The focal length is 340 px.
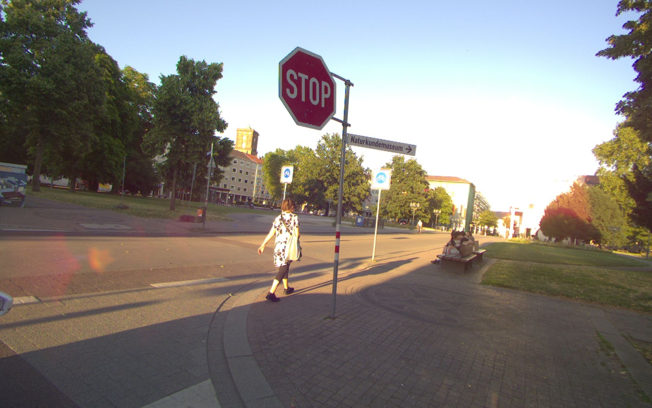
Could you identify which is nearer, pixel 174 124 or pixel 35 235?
pixel 35 235

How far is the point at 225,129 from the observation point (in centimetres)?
2009

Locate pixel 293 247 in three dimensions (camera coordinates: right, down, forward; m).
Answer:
(-0.55, 0.54, 5.45)

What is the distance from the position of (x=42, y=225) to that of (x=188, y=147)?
38.4 feet

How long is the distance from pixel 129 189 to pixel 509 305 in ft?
194

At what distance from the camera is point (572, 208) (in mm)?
73684

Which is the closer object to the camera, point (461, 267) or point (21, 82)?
point (461, 267)

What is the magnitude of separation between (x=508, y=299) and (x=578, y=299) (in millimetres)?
1788

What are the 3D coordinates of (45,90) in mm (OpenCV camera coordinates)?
(-17921, -7510, 21316)

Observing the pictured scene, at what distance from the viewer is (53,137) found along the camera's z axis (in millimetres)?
25951

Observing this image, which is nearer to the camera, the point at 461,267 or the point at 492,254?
the point at 461,267

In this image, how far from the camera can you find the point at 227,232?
1565cm

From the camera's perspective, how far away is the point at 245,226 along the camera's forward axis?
19616mm

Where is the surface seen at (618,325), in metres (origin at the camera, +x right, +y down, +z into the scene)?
(5.10, 1.89, 5.86)

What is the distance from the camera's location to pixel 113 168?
3325 centimetres

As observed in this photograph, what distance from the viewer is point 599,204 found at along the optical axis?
7144 cm

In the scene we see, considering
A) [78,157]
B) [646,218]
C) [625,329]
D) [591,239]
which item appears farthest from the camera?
[591,239]

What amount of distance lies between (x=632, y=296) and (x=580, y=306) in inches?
89.6

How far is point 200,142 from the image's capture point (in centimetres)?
1948

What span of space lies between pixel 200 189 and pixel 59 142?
54.9ft

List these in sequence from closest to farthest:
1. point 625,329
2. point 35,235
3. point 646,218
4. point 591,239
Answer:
point 625,329 < point 35,235 < point 646,218 < point 591,239

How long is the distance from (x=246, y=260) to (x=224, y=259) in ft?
1.95

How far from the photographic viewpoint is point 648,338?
17.3 ft
